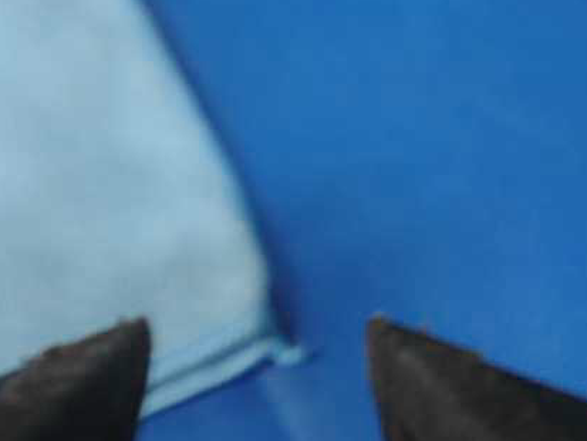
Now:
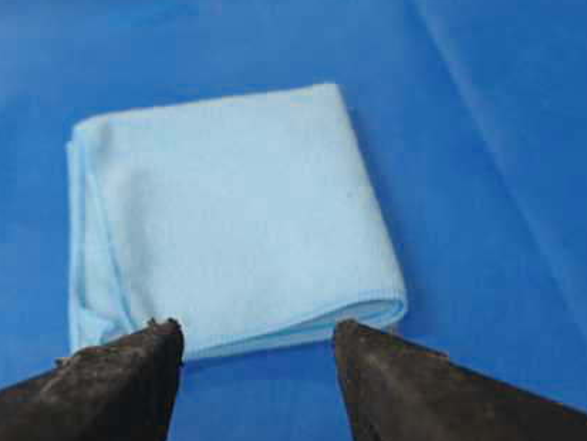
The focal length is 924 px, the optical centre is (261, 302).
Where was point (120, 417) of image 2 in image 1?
on the gripper
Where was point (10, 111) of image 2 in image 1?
out of view
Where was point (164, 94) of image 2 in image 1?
out of view
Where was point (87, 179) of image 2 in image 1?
out of view
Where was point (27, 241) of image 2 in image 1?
out of view
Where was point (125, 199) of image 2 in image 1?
out of view
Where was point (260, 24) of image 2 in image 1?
out of view
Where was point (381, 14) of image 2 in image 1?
out of view
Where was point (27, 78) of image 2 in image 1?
out of view
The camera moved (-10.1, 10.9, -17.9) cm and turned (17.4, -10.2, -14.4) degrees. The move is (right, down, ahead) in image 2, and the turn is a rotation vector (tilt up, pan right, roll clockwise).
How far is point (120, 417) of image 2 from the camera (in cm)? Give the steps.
Same point in image 1: it moves with the camera, so can't triangulate
Estimated depth: about 12.0 cm
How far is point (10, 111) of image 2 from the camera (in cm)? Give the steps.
Same point in image 1: out of view, so can't triangulate
Estimated depth: about 51.3 cm
